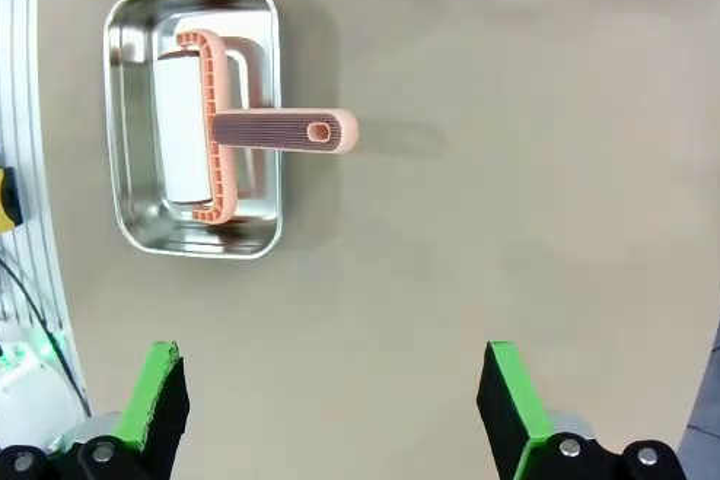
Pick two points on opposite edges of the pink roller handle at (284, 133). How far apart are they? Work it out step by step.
Real size ≈ 2.4 cm
Endpoints: (284, 150), (286, 108)
Apparent size = √((286 - 284)² + (150 - 108)²) = 42 px
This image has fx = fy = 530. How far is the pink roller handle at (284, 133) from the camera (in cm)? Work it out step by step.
Distance from the camera = focal length × real size / apparent size = 530 × 2.4 / 42 = 30.3 cm
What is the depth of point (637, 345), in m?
0.381
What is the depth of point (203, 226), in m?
0.393
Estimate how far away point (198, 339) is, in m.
0.445
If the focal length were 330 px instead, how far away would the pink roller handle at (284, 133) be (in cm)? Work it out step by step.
Distance from the camera = focal length × real size / apparent size = 330 × 2.4 / 42 = 18.9 cm
